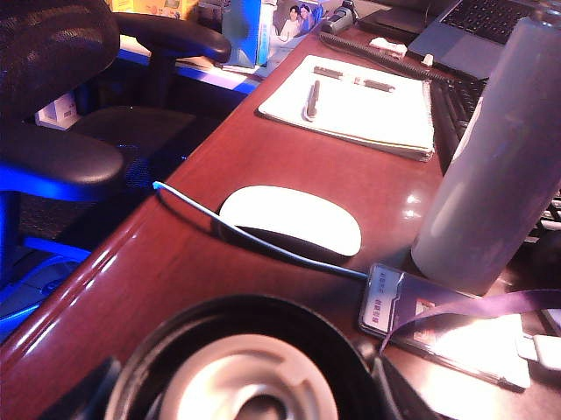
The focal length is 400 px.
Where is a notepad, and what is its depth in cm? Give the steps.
Pixel: (357, 113)
Edges: (282, 85), (431, 123)
Size in the image = √((431 − 282)² + (123 − 85)²) = 154 px
Real size ≈ 21.6 cm
Distance from the camera = focal length × real size ÷ size in the image = 400 × 21.6 ÷ 154 = 56.1 cm
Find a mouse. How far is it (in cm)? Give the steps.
Pixel: (267, 212)
Edges: (224, 203), (359, 230)
Size in the image = √((359 − 224)² + (230 − 203)²) = 138 px
Real size ≈ 11.4 cm
Distance from the camera = focal length × real size ÷ size in the image = 400 × 11.4 ÷ 138 = 33.0 cm
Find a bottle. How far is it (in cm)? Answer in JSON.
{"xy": [501, 179], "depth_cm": 24.6}
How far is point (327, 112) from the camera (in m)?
0.52
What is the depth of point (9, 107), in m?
0.70
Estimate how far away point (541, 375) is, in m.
0.25
